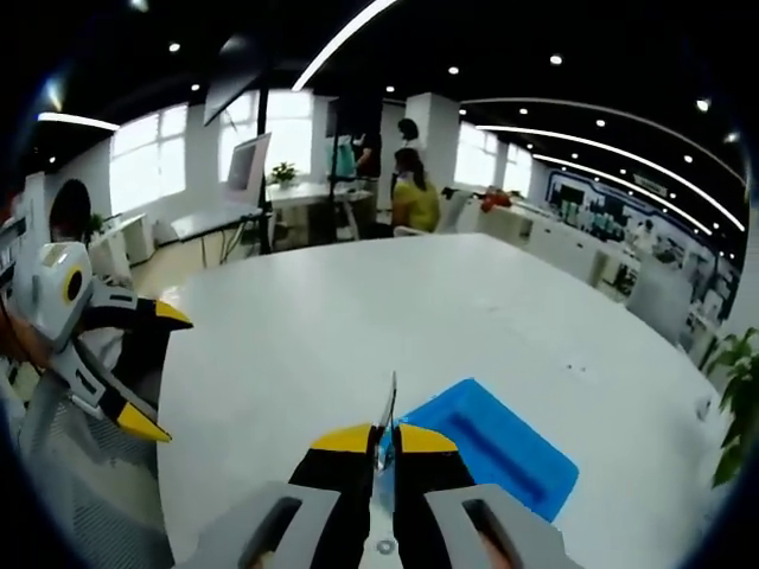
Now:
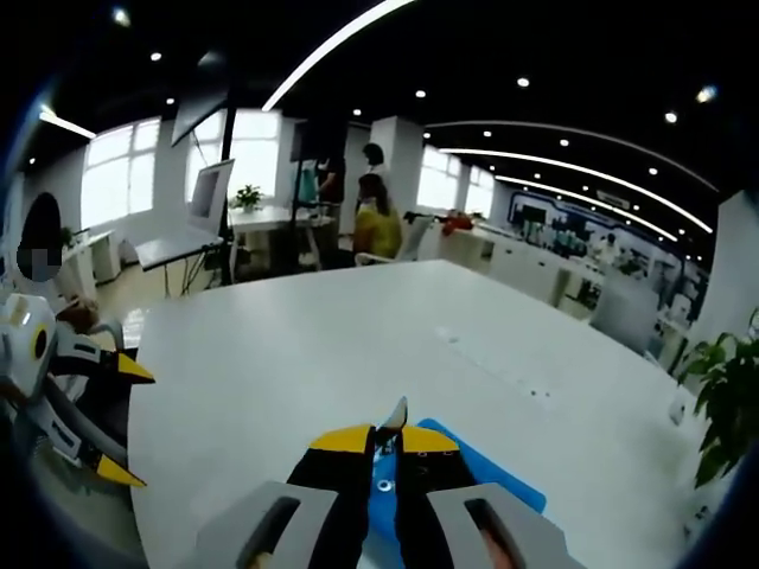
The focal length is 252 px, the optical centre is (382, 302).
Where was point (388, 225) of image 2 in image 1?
[426, 200]
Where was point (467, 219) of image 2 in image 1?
[506, 197]
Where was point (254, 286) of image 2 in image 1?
[292, 254]
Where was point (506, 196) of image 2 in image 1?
[545, 175]
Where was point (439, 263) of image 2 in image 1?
[477, 236]
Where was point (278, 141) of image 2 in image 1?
[311, 119]
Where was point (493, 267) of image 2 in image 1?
[532, 245]
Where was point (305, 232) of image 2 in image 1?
[343, 207]
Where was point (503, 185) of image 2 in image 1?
[541, 164]
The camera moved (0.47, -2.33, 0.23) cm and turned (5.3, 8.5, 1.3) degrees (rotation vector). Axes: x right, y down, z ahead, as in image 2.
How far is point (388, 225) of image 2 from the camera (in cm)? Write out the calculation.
Same point in image 1: (426, 200)
Lens distortion: too large to triangulate
Depth by eye ~ 176.2 cm
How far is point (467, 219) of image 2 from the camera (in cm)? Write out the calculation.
Same point in image 1: (506, 197)
Lens distortion: too large to triangulate
Depth by eye ~ 288.7 cm
